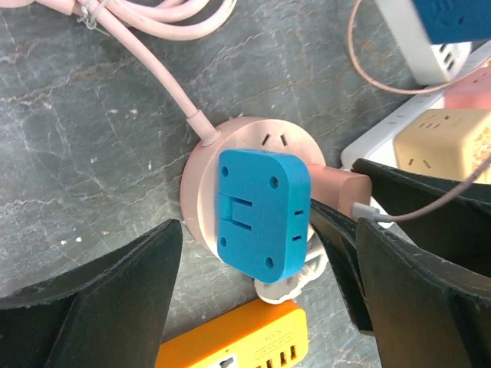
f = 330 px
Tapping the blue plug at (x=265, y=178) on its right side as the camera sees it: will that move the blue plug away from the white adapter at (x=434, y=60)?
yes

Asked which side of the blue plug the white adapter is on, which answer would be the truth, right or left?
right

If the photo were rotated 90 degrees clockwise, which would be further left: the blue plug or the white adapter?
the blue plug

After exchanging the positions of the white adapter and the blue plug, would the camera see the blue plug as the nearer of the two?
no

